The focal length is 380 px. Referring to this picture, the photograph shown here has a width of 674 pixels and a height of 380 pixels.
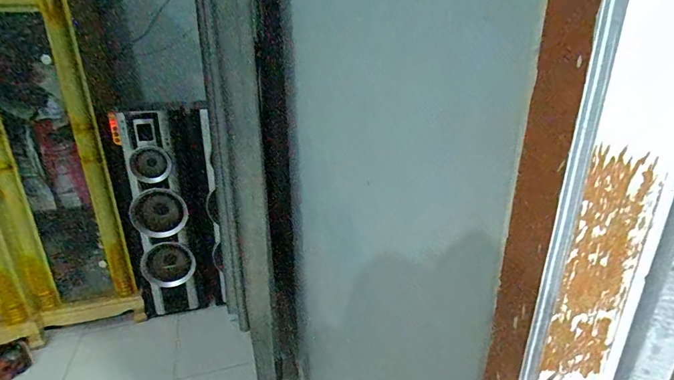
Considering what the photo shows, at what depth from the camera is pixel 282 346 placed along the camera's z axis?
1368mm

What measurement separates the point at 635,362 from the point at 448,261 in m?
0.99

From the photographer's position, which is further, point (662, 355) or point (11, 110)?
point (11, 110)

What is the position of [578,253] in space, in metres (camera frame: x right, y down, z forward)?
(0.171, 0.045, 0.270)

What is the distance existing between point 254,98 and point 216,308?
1050mm

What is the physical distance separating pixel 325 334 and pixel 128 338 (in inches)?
34.16

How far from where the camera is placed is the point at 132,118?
138.3 centimetres

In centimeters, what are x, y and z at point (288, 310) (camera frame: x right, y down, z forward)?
(-18.0, 44.5, 141.7)

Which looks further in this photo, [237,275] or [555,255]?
[237,275]

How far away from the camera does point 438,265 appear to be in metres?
1.34

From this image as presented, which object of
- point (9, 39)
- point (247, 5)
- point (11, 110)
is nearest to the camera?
point (247, 5)

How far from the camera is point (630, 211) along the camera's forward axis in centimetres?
27.0

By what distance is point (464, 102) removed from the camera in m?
1.08

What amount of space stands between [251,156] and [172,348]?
35.15 inches

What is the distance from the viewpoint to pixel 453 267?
132.9cm

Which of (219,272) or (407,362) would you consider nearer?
(407,362)

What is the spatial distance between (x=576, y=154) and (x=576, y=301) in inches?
4.66

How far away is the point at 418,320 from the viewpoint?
133.1cm

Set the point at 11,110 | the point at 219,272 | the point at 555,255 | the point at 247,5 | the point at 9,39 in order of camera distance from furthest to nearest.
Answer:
the point at 219,272, the point at 11,110, the point at 9,39, the point at 247,5, the point at 555,255

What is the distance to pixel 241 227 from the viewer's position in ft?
5.02

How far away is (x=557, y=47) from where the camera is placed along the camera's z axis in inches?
9.97

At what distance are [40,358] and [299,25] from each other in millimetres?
1581

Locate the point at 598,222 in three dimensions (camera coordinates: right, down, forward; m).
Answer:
(0.181, 0.022, 0.264)
